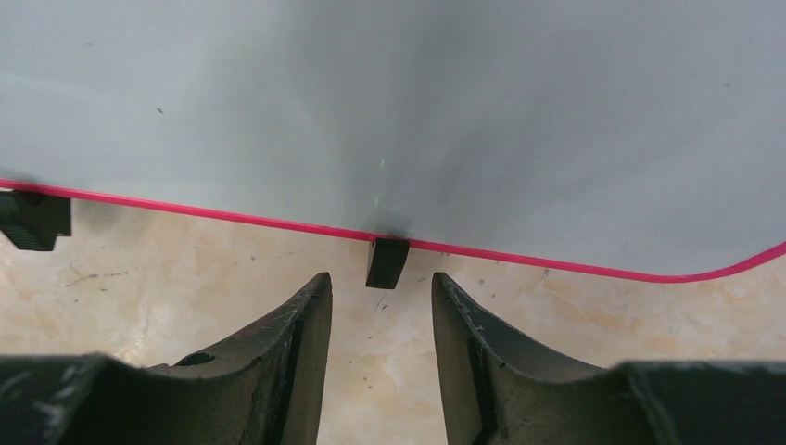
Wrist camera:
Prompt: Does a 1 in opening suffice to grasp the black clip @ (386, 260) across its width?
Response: Yes.

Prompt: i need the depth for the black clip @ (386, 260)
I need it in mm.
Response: It's 188 mm away.

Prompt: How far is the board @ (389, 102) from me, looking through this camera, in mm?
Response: About 172 mm from the camera.

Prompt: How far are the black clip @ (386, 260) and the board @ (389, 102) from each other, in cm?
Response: It's about 7.1 cm.

